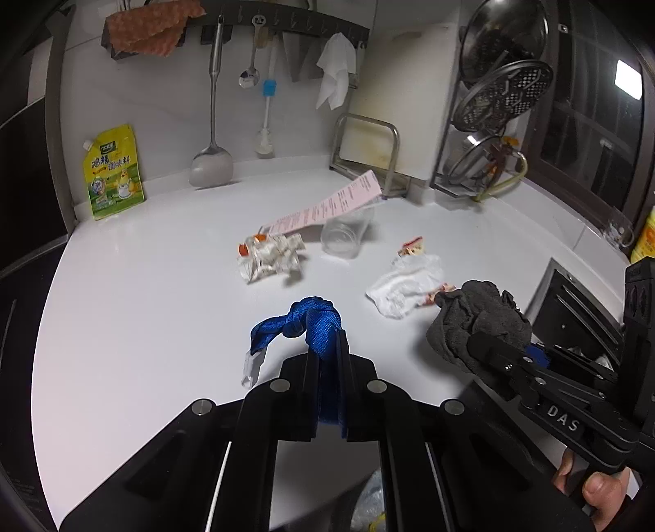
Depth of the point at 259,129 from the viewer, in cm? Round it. 50 centimetres
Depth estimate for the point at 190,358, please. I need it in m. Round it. 0.19 metres
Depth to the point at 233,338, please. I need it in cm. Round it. 22 centimetres
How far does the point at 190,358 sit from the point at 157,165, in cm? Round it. 44 centimetres
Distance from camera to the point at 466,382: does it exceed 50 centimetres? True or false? False
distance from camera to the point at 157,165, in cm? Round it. 41 centimetres
